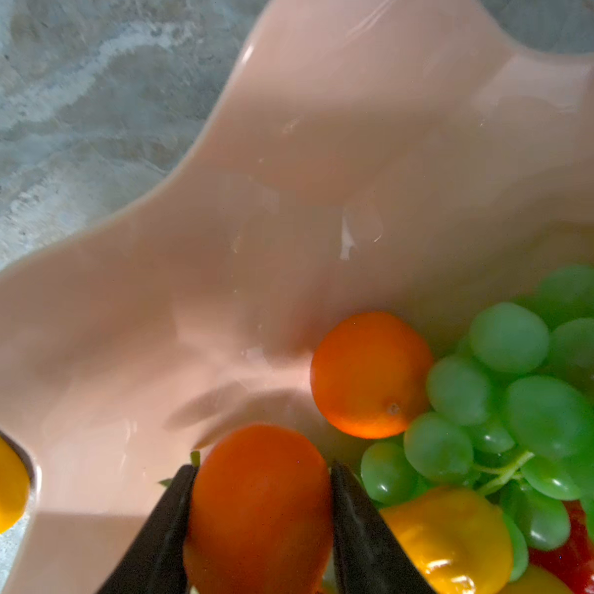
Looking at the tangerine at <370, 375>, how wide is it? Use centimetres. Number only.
4
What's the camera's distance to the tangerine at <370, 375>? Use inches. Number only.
4
